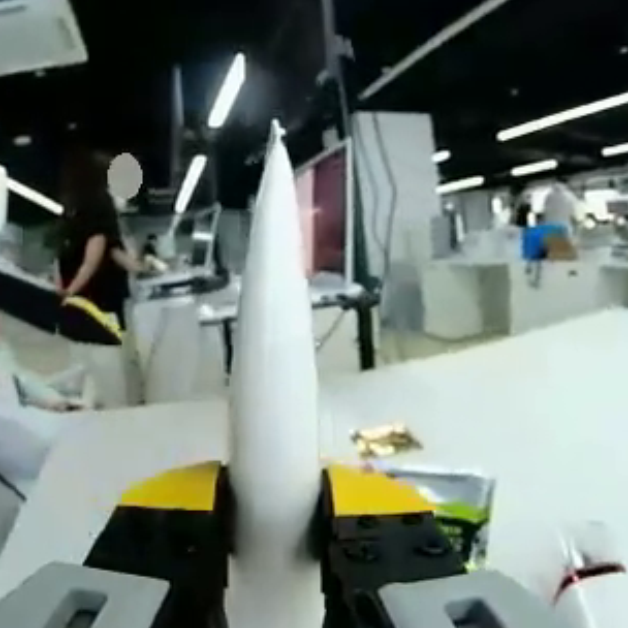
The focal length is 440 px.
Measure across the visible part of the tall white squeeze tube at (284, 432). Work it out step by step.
Actual size ≈ 2.0 cm
Endpoints: (230, 432), (317, 432)
Apparent size = 317 − 230 = 87 px
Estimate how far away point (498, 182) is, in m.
5.26
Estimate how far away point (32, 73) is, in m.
3.17
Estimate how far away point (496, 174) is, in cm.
520.9
